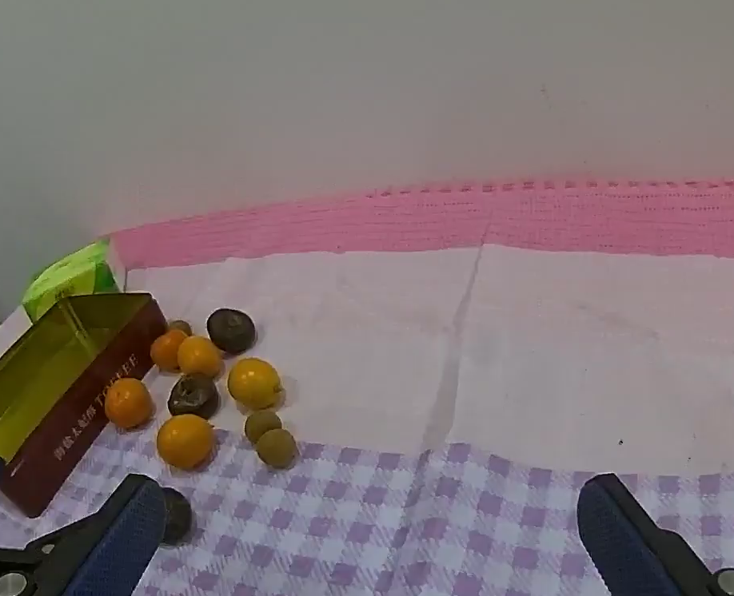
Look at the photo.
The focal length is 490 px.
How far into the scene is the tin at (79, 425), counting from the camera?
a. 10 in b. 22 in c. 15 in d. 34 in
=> c.
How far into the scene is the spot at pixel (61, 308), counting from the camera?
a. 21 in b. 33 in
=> a.
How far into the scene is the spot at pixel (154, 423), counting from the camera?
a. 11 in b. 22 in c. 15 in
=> c.
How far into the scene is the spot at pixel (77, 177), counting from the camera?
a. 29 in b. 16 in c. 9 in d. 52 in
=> a.
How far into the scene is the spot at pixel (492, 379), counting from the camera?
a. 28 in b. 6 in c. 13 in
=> c.
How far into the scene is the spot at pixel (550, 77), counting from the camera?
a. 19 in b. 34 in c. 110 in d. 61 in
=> a.
